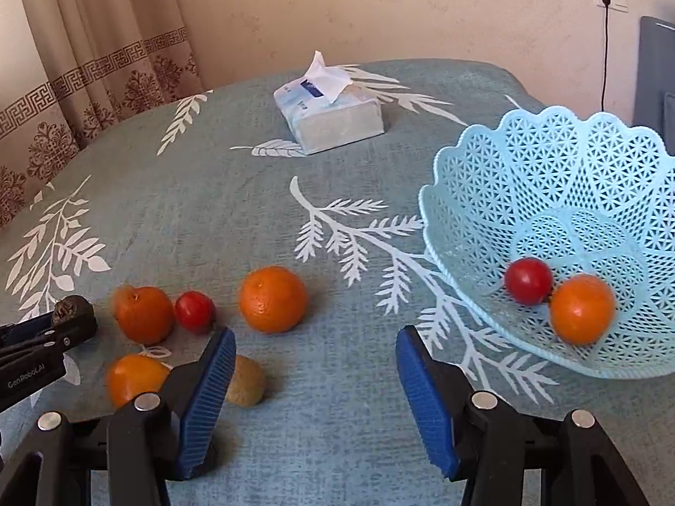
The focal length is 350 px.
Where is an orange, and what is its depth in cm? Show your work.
Location: (273, 295)
Opposite edges: (241, 310), (305, 289)
Apparent size = √((305 − 241)² + (310 − 289)²) = 67 px
Actual size ≈ 3.9 cm
Depth = focal length × actual size ÷ apparent size = 350 × 3.9 ÷ 67 = 20.4 cm
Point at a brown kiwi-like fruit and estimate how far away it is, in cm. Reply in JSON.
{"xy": [248, 383], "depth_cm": 16.1}
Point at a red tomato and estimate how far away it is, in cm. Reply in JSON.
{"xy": [527, 280], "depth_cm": 16.4}
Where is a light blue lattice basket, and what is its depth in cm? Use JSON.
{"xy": [593, 195], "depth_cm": 20.1}
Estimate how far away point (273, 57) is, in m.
1.047
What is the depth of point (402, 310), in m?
0.197
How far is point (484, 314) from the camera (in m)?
0.129
